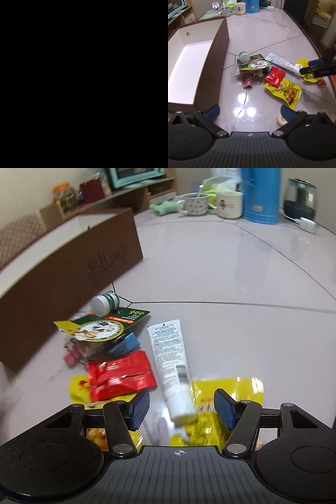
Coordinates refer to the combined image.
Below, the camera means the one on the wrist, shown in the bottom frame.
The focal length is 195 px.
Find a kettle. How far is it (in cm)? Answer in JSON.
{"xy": [300, 200], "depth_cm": 41.2}
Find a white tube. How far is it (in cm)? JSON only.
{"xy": [170, 358], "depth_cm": 21.1}
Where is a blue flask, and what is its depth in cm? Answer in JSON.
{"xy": [260, 195], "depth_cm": 38.6}
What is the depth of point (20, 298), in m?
0.20
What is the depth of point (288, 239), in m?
0.40
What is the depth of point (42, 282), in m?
0.22
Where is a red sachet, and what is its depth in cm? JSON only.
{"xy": [119, 377], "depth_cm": 20.7}
